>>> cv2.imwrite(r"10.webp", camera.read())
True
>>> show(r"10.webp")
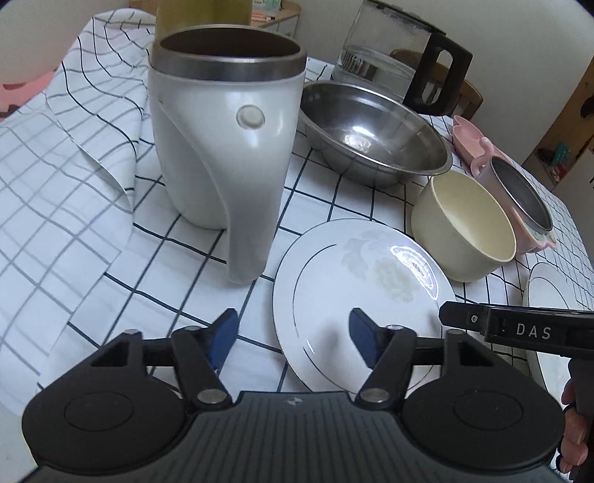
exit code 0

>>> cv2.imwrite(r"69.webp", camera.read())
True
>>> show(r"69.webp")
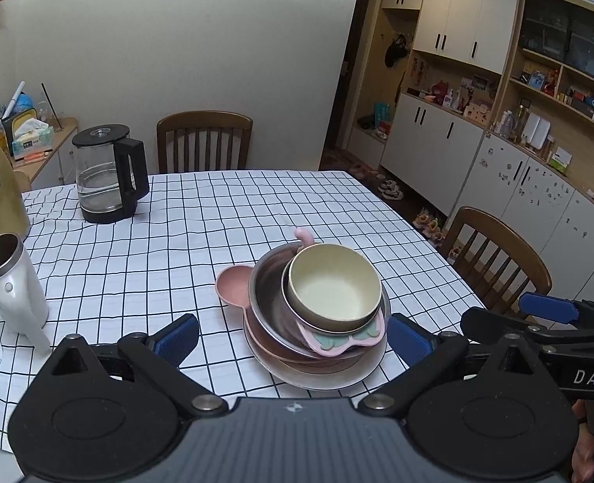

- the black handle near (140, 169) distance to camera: 18.5 inches.
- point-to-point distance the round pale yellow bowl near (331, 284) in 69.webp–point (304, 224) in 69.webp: 11.2 inches.
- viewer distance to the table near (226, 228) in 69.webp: 22.6 inches.
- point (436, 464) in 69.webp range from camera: 1.5 inches.
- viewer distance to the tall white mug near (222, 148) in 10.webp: 4.3 inches.
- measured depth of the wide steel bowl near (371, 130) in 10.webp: 12.8 inches.
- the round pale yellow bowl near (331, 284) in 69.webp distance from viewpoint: 14.6 inches.
